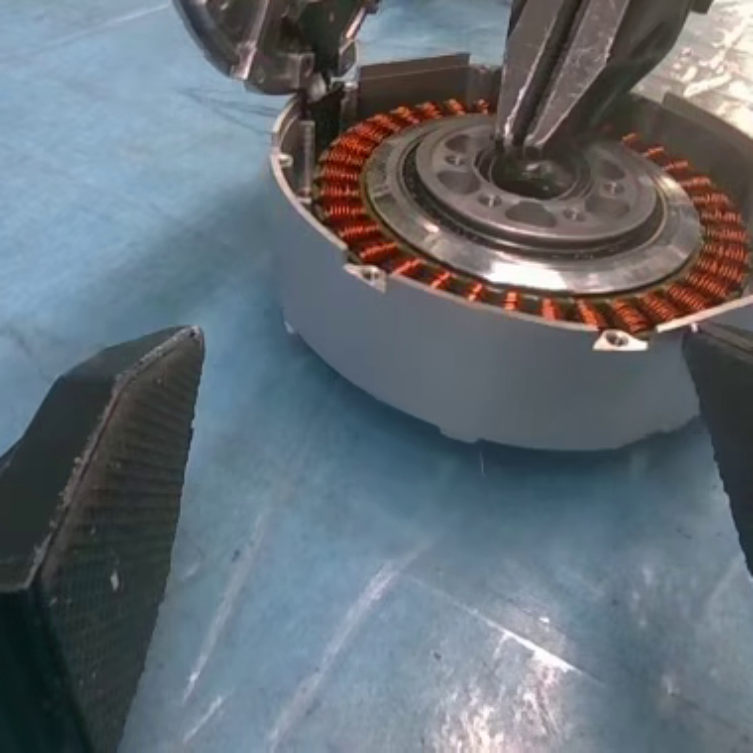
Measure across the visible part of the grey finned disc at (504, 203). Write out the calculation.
Physical span: about 5.9 cm
Edge pixels: (365, 174), (700, 244)
Span in the image = sqrt((700 - 365)^2 + (244 - 174)^2) = 342 px
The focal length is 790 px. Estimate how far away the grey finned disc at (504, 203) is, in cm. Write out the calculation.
Distance from the camera = focal length * physical span / span in the image = 790 * 5.9 / 342 = 13.6 cm
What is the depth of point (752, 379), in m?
0.086
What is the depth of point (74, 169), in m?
0.184
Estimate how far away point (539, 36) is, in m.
0.136
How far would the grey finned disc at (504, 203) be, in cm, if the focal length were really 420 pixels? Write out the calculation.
Distance from the camera = focal length * physical span / span in the image = 420 * 5.9 / 342 = 7.2 cm
